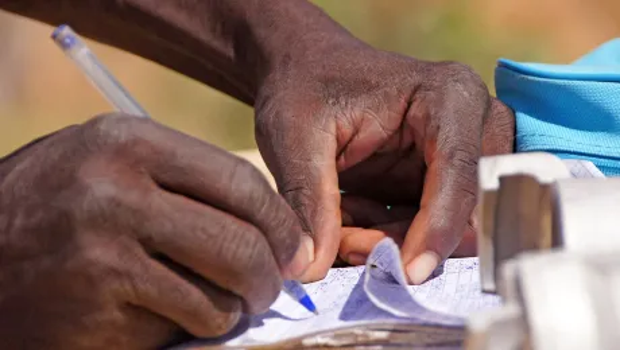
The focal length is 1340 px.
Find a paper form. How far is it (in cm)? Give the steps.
Location: (374, 298)
Endpoints: (228, 343), (479, 282)
Size in pixels = sqrt((479 - 228)^2 + (343 - 282)^2) = 258 px
Physical size ≈ 8.5 cm
Depth = focal length * physical size / size in pixels = 1340 * 8.5 / 258 = 44.1 cm
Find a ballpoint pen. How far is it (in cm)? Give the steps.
Location: (132, 108)
Endpoints: (57, 30), (316, 312)
Size in pixels = sqrt((316 - 57)^2 + (312 - 30)^2) = 383 px
Physical size ≈ 13.9 cm
Depth = focal length * physical size / size in pixels = 1340 * 13.9 / 383 = 48.6 cm
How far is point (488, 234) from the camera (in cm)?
37.9
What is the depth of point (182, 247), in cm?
40.6
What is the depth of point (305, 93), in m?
0.575
